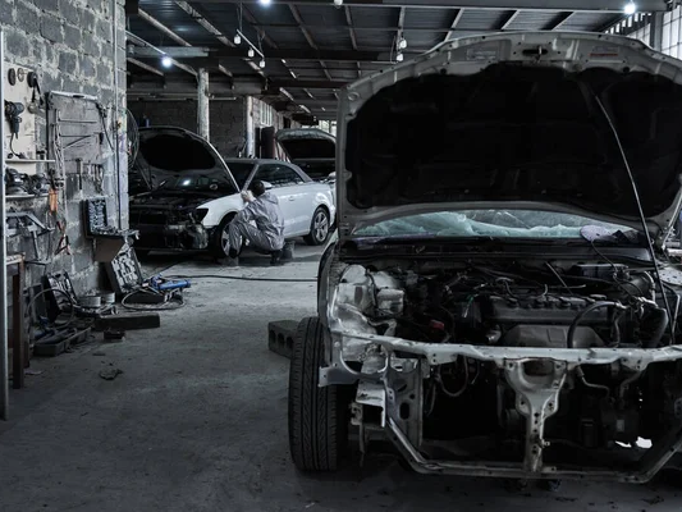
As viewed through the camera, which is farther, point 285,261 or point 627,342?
point 285,261

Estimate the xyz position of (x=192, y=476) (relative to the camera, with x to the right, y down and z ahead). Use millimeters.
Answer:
(-678, 1008, 3276)

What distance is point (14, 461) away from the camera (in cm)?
341

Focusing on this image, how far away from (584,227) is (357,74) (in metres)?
16.3

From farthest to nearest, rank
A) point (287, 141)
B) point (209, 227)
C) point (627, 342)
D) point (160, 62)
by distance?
point (160, 62), point (287, 141), point (209, 227), point (627, 342)

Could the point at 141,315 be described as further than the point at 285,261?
No

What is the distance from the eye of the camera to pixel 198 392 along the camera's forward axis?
450 cm

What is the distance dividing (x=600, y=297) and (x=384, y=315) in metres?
1.04

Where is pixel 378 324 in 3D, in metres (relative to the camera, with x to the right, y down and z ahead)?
(0.16, 0.29, 3.06)

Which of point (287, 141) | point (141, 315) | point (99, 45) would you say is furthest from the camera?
point (287, 141)

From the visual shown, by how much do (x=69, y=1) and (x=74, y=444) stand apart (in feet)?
15.3

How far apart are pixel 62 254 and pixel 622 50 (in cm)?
530

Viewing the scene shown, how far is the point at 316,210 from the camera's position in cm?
1213

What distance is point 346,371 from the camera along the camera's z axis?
8.97 feet

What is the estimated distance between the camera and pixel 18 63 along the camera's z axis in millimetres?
5656

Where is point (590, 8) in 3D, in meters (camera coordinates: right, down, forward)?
(3.26, -3.24, 9.49)

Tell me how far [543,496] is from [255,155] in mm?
17592

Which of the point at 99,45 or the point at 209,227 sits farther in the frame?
the point at 209,227

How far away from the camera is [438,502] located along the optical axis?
3087 millimetres

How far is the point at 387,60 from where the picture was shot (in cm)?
1552

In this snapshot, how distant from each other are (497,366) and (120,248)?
18.6 feet

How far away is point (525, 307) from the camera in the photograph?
3.17m

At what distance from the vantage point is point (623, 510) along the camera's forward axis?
304 cm
